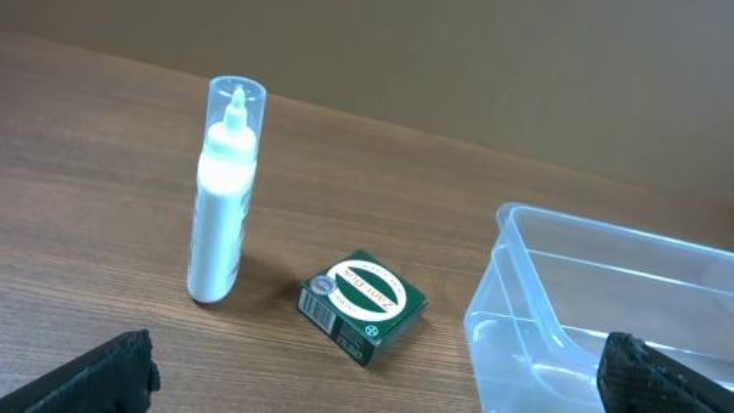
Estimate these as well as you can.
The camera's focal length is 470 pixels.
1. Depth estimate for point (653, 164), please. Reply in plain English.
About 0.657 meters from the camera.
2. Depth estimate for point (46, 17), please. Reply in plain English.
About 0.540 meters from the camera.
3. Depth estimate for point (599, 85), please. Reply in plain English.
About 0.589 meters from the camera.
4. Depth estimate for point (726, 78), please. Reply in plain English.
About 0.583 meters from the camera.
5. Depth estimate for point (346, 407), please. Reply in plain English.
About 0.268 meters from the camera.
